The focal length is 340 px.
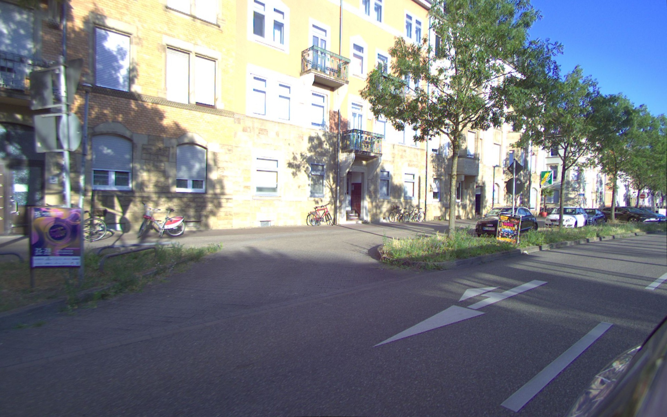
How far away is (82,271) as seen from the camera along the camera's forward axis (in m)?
6.13

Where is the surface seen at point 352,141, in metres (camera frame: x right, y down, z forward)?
(1.35, -3.56, 20.20)

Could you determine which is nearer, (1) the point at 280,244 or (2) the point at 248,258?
(2) the point at 248,258

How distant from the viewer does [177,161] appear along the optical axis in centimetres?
1412

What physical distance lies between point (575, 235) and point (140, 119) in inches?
711

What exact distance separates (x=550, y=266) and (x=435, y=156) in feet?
60.7

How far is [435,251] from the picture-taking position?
9.65 m

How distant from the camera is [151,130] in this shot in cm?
1323

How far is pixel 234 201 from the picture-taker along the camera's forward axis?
1555cm

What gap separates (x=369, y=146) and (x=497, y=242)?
10976 mm

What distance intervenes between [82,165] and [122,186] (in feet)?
4.74

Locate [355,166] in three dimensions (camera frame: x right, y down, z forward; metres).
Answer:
(1.58, -2.15, 20.50)

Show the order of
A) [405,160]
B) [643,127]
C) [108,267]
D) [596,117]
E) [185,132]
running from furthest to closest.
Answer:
[643,127] → [405,160] → [596,117] → [185,132] → [108,267]

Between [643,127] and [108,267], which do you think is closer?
[108,267]

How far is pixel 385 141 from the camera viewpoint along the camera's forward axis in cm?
2222

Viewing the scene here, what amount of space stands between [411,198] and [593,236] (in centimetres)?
1090

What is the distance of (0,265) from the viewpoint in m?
6.68

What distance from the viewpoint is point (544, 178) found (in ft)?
134

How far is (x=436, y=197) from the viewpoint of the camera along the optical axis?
2679cm

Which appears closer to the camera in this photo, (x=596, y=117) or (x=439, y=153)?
(x=596, y=117)

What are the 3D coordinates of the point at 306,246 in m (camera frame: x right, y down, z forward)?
(-0.72, 1.27, 10.83)

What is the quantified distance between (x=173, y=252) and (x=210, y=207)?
660 centimetres

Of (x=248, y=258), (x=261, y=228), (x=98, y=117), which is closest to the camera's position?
(x=248, y=258)
